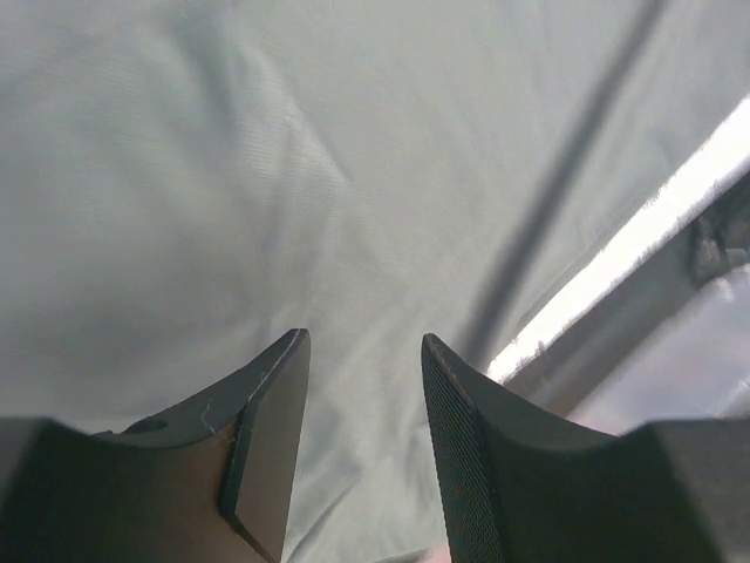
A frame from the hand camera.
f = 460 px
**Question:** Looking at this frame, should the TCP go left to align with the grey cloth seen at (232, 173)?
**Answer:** yes

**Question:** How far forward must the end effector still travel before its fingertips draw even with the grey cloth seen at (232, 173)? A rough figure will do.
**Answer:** about 50 millimeters

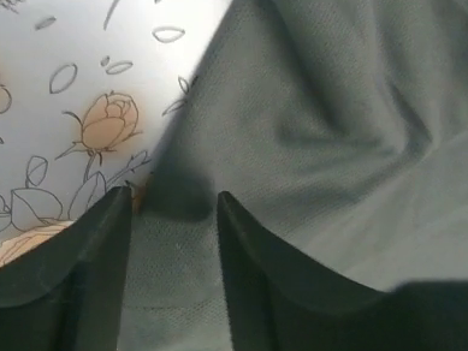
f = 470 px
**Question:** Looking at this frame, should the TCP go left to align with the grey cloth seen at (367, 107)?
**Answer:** no

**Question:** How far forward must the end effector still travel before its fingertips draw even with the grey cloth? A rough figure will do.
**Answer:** about 24 millimeters

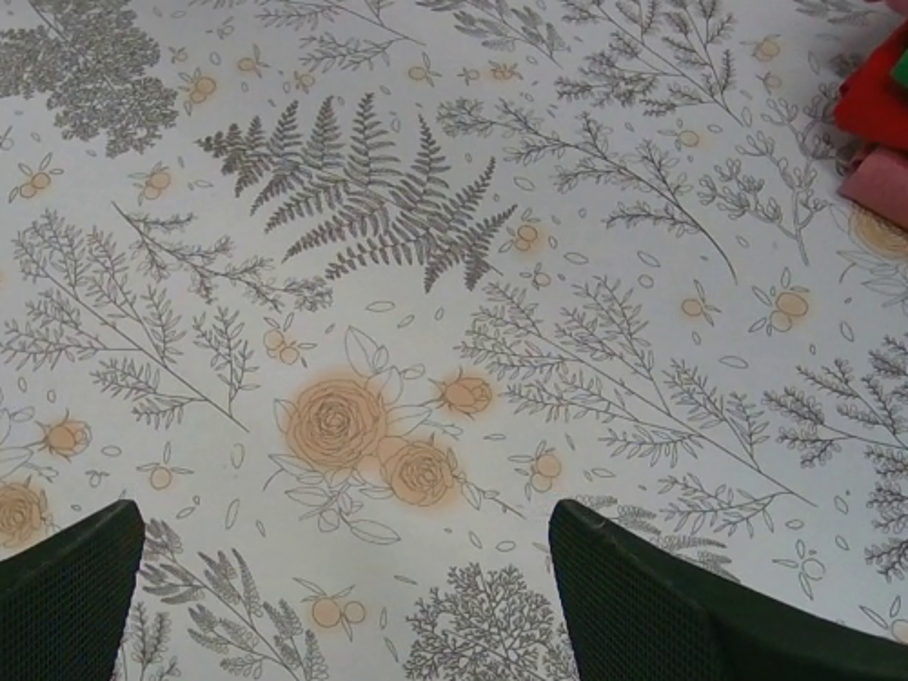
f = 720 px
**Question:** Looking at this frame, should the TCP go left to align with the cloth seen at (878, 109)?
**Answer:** no

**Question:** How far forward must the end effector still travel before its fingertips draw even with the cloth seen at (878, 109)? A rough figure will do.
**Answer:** about 208 millimeters

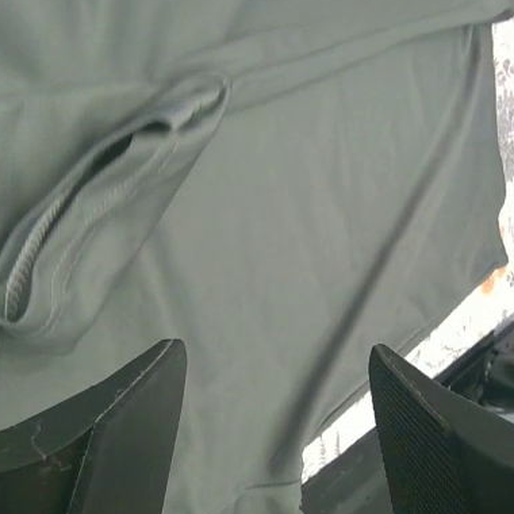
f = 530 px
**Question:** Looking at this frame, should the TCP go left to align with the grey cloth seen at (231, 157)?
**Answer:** yes

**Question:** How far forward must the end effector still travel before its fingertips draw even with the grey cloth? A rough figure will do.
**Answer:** about 163 millimeters

